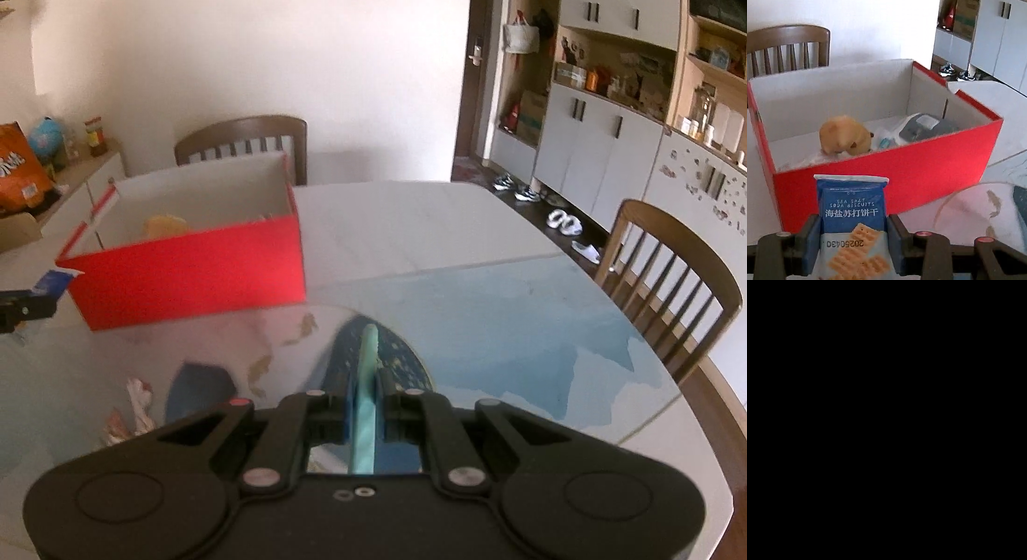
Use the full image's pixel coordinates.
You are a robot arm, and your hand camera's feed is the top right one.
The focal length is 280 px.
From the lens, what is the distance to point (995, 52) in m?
2.436

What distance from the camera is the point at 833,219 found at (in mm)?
140

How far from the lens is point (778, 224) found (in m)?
0.293

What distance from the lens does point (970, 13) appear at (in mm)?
2538

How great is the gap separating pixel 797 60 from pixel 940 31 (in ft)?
7.437

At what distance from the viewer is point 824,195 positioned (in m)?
0.148

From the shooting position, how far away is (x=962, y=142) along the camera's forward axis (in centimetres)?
30.7

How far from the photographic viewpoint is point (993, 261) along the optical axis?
7.8cm

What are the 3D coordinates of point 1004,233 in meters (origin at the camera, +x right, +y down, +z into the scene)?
(0.149, 0.114, 0.320)

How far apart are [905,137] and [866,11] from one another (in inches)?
36.72

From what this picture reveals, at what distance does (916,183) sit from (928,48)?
49.26 inches

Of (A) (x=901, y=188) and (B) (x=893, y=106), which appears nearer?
(A) (x=901, y=188)

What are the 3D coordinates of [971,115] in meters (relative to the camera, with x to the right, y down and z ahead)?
(0.117, -0.035, 0.379)

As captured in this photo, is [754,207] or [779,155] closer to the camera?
[754,207]

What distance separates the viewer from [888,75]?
46.3 cm

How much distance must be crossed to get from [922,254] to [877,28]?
4.106ft

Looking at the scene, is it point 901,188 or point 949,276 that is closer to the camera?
point 949,276
